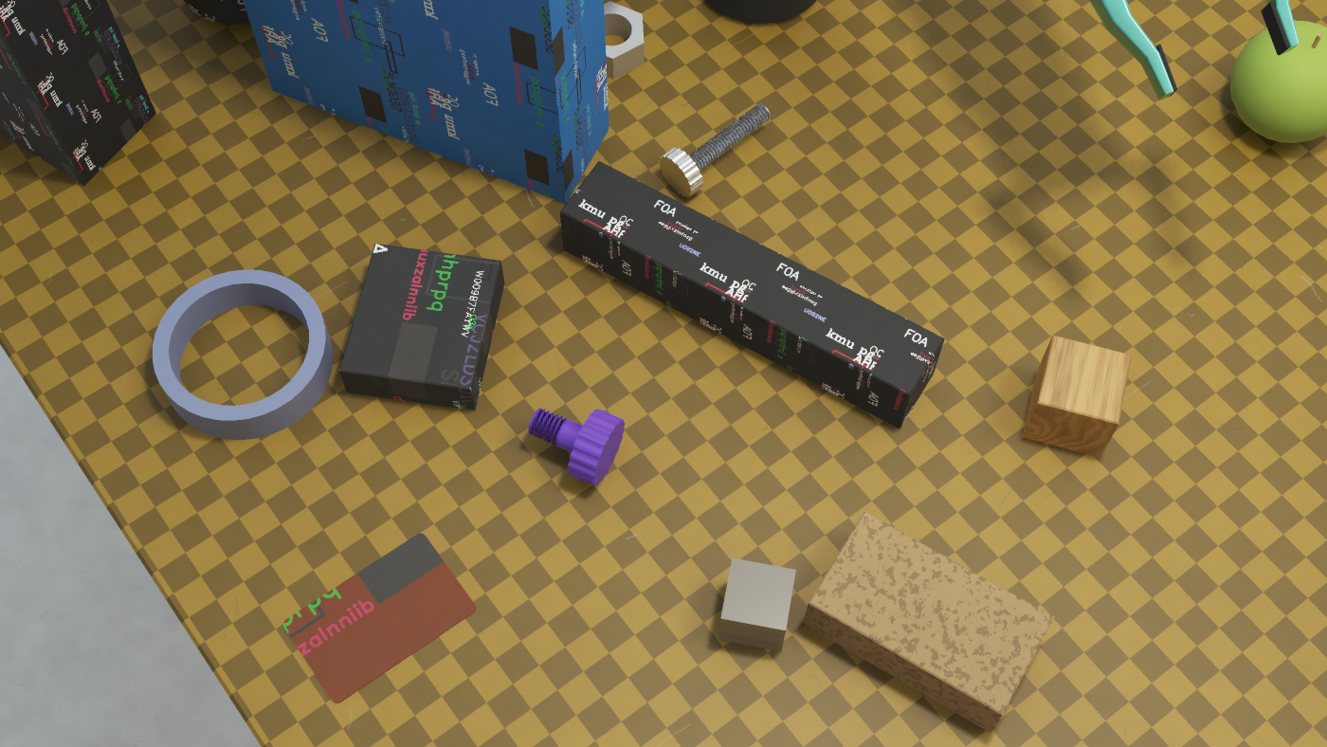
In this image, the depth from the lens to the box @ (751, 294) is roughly 35.6 inches.
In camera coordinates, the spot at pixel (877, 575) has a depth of 33.1 inches.
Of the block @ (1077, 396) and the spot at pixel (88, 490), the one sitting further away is the spot at pixel (88, 490).
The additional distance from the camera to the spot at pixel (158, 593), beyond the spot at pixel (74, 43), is 23.9 inches.
